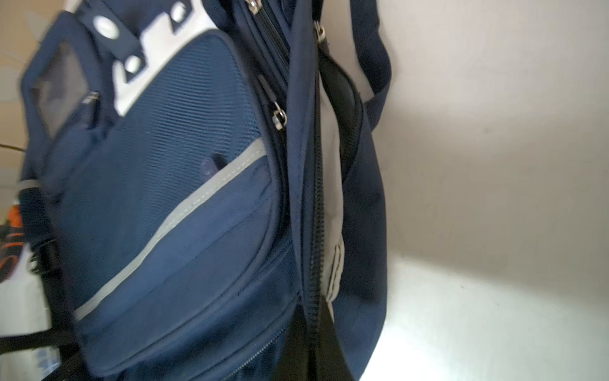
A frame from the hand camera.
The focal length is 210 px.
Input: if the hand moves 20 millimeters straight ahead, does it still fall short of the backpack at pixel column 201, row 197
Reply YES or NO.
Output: YES
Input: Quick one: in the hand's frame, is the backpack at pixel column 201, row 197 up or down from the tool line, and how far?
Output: 32 millimeters up
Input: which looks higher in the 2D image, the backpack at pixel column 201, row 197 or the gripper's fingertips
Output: the backpack at pixel column 201, row 197
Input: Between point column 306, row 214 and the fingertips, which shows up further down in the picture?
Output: the fingertips
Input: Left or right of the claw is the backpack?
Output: left
